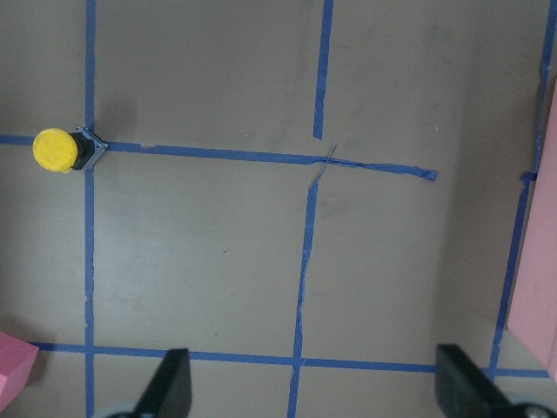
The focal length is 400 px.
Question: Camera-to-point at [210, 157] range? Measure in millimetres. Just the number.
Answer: 437

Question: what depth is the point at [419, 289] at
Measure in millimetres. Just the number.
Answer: 466

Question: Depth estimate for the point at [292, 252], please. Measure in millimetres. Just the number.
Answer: 456

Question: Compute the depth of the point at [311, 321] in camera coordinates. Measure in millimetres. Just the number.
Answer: 471

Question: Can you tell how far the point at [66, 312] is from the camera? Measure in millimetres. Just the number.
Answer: 464

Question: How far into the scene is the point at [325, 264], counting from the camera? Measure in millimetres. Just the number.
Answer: 459

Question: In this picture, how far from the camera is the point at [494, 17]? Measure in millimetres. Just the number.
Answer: 417

